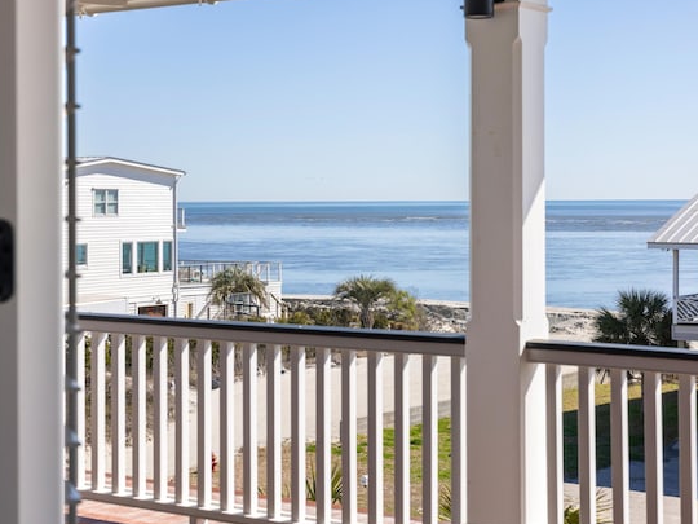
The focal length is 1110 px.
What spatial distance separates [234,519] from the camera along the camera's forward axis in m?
3.81

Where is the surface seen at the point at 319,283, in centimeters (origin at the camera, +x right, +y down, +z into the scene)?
(-79, 60, 3005)

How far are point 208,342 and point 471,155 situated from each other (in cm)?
116

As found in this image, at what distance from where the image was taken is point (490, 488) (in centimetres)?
327

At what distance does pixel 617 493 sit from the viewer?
3199 millimetres

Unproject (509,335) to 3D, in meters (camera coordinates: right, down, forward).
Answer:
(0.47, 0.22, 3.24)

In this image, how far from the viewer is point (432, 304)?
93.0ft

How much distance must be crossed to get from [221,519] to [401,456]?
77cm

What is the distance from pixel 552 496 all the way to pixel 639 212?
1137 inches

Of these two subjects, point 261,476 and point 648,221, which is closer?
point 261,476

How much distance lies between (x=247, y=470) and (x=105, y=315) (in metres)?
0.80

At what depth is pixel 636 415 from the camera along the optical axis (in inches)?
738

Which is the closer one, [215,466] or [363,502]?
[363,502]

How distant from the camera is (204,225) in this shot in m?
32.4

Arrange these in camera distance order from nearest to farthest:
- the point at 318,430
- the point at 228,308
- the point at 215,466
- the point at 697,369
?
1. the point at 697,369
2. the point at 318,430
3. the point at 215,466
4. the point at 228,308

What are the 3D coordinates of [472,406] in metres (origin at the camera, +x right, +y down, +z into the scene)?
(0.37, 0.43, 3.30)

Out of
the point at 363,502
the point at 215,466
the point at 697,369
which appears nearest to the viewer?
the point at 697,369

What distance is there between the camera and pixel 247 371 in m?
3.75

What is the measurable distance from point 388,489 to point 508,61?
941 centimetres

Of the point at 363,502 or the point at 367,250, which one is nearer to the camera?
the point at 363,502

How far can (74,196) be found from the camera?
156cm

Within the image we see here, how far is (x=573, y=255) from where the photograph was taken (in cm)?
2924

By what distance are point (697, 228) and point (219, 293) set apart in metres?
12.2
